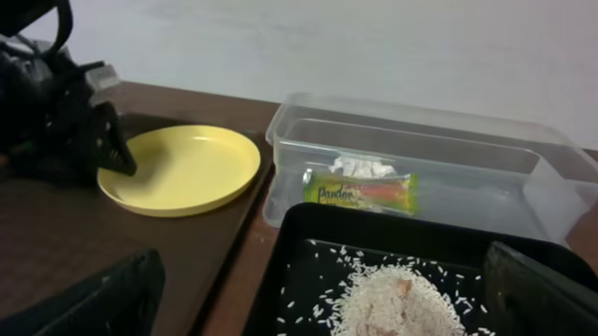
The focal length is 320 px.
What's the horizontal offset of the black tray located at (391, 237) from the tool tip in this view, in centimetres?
Right 7.0 cm.
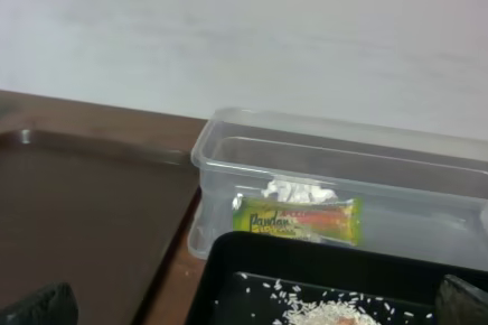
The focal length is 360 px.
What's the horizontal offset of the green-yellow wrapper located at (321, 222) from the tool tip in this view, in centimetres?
Right 7.2 cm.
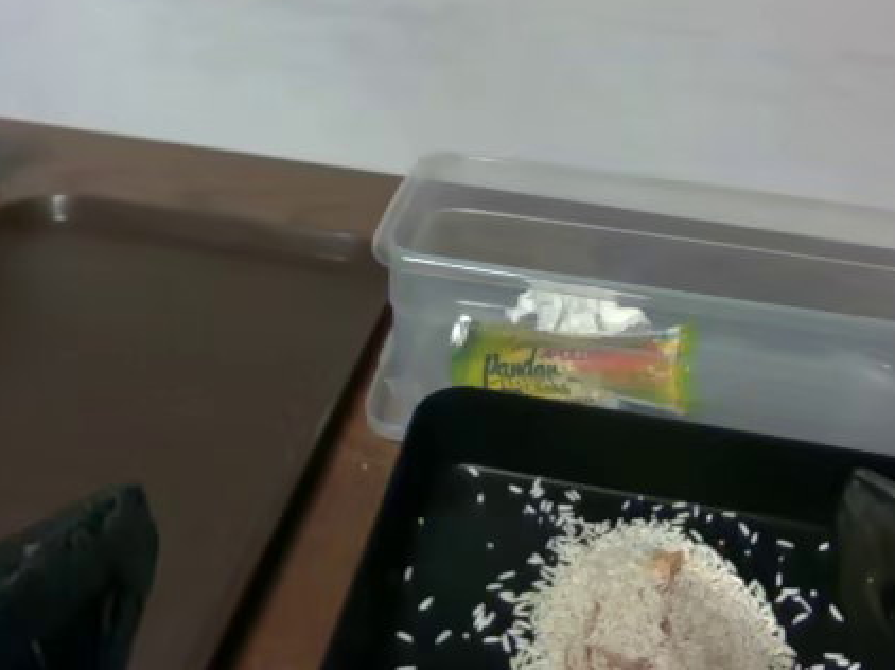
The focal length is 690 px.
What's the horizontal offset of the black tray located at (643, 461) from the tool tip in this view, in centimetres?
Right 7.2 cm.
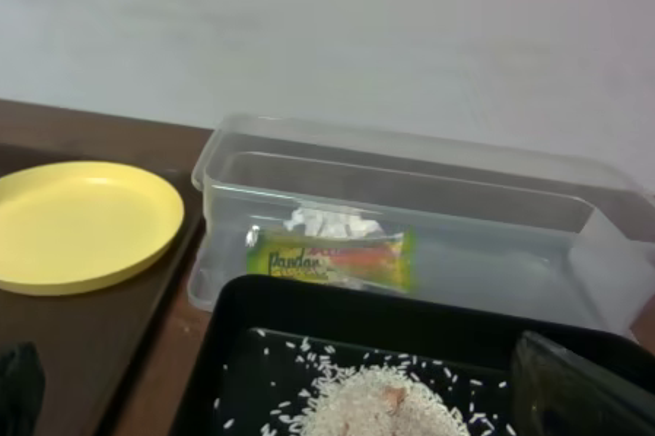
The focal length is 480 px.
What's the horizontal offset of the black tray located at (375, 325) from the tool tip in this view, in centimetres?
Right 7.0 cm.
